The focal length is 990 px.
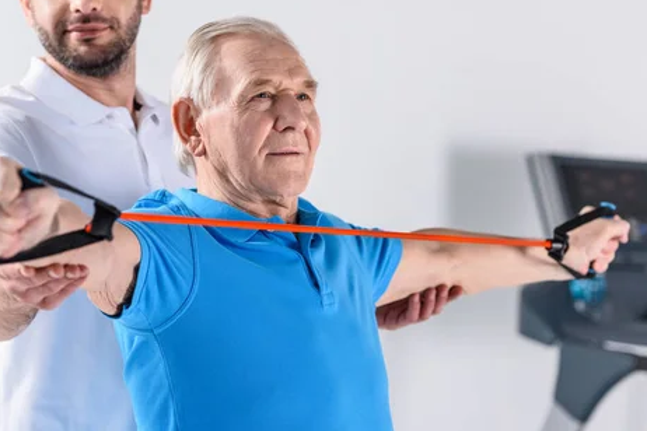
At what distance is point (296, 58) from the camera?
166 centimetres

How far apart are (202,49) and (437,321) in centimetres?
199

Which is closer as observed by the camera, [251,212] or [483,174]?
[251,212]

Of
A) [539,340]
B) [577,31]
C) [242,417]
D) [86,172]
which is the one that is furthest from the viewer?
[577,31]

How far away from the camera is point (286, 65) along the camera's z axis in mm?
1638

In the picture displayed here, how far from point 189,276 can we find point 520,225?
7.95ft

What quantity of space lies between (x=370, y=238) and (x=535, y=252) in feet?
1.32

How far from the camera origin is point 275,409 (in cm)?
147

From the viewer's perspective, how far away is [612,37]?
3.81 metres

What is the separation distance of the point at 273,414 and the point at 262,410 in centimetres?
2

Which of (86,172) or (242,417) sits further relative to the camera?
(86,172)

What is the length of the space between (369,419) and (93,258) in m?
0.59

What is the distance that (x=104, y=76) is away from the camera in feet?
5.96

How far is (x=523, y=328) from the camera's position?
10.3 feet

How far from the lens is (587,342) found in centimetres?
305

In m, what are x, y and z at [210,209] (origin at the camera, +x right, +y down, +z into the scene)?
(-0.18, -0.01, 1.59)

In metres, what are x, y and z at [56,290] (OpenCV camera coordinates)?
(-0.31, 0.09, 1.15)

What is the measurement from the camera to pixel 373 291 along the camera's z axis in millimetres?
1765

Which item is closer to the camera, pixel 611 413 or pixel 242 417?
pixel 242 417

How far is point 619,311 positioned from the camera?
10.9 ft

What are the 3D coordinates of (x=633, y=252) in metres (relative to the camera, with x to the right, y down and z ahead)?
(1.03, 0.12, 3.33)

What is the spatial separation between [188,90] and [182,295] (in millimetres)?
420

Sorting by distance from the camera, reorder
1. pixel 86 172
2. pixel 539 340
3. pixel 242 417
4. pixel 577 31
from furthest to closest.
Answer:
pixel 577 31, pixel 539 340, pixel 86 172, pixel 242 417
